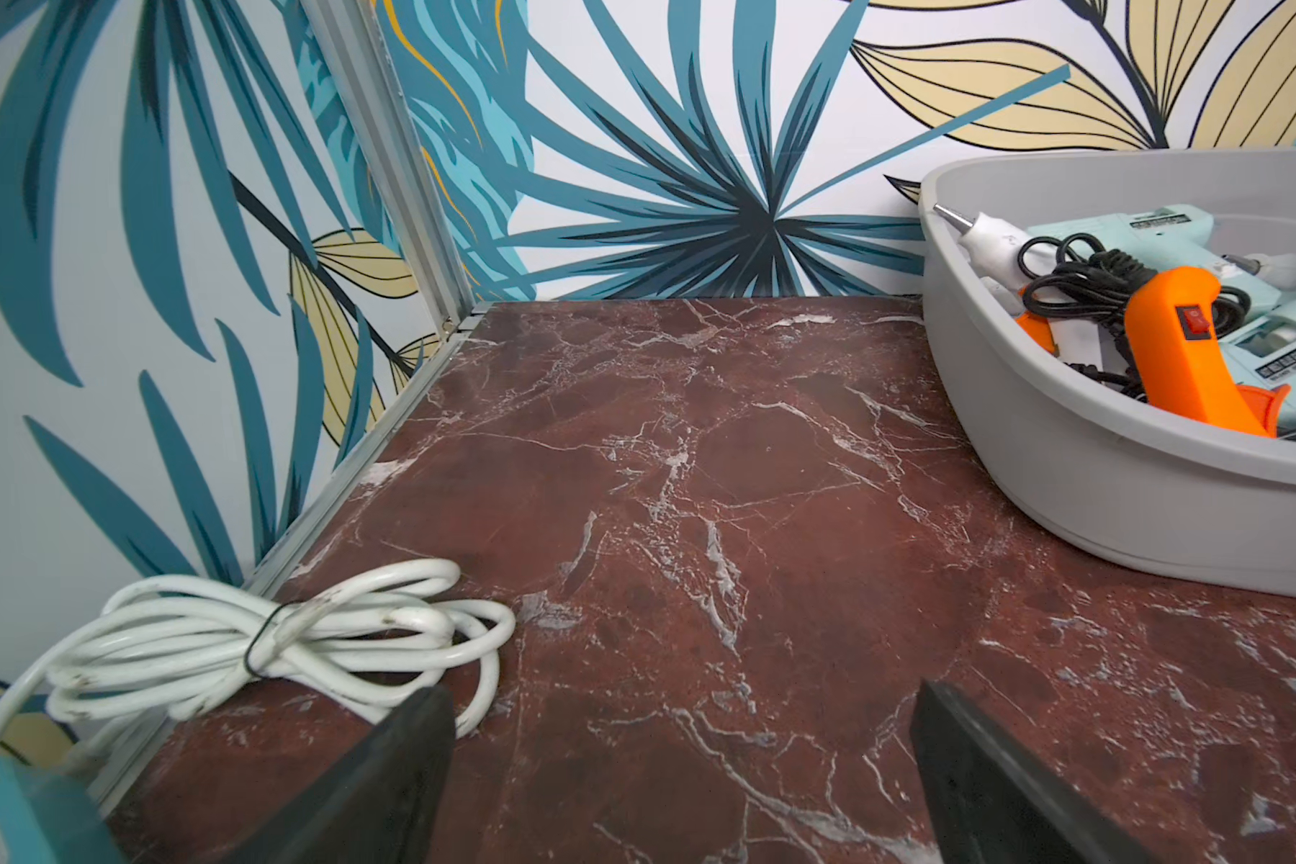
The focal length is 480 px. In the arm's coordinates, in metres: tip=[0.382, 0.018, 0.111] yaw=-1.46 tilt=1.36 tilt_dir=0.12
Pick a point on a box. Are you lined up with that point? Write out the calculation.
Box: pixel (1113, 493)
Where the gripper would land if lowered vertically: (689, 850)
Gap right in the image ≈ 0.166 m
Gap up in the image ≈ 0.089 m
Image right, in the arm's axes = (cos(yaw), sin(yaw)) = (cos(-1.46), sin(-1.46)) = (0.111, -0.994)
Image up, in the arm's axes = (-sin(yaw), cos(yaw)) = (0.994, 0.111)
Move = gap right * image right + gap up * image up = 0.166 * (0.111, -0.994) + 0.089 * (0.994, 0.111) = (0.107, -0.155) m
Target = tip + move = (0.382, 0.018) + (0.107, -0.155) = (0.489, -0.137) m
Length of the move = sqrt(0.107^2 + (-0.155)^2) = 0.188 m
Lined up (within 0.02 m)? 0.188 >= 0.02, so no
